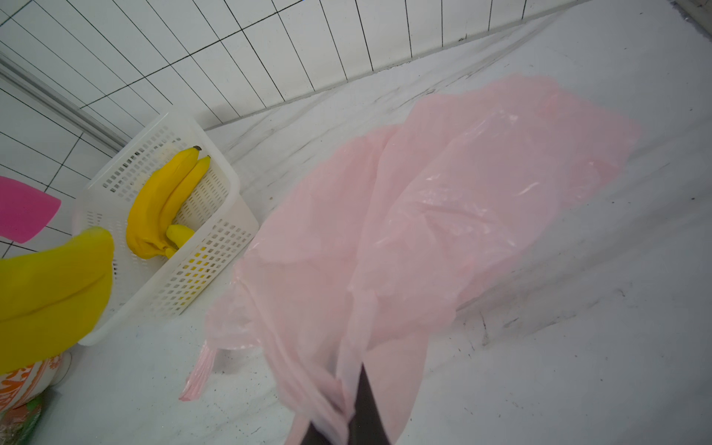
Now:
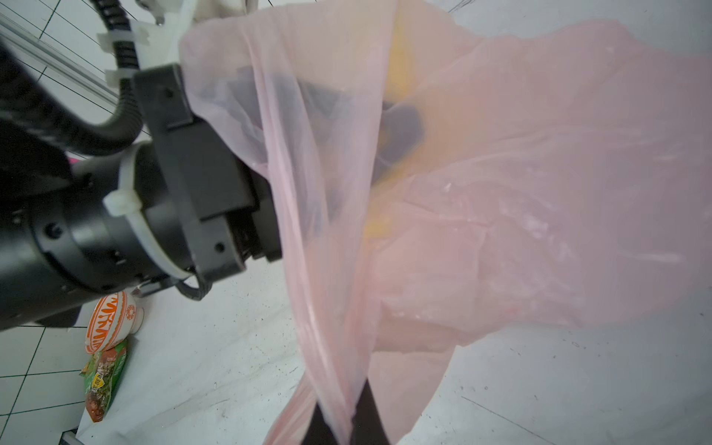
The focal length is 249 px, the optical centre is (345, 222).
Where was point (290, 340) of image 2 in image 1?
[254, 397]
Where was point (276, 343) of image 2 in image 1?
[237, 399]
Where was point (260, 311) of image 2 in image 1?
[222, 363]
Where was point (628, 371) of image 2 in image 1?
[555, 429]
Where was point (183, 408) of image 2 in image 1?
out of view
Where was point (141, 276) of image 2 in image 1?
moved
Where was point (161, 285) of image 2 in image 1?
moved
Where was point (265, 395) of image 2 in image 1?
out of view
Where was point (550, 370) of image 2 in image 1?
[496, 430]
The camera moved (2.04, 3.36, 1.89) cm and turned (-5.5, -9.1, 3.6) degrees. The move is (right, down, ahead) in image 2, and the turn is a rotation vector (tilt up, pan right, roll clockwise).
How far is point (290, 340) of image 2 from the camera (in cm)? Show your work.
In image 1: (254, 397)
Lens distortion: small, but non-square pixels can throw off triangulation
Depth: about 31.0 cm
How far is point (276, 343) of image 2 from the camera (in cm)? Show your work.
In image 1: (237, 399)
Lens distortion: small, but non-square pixels can throw off triangulation
Depth: about 31.9 cm
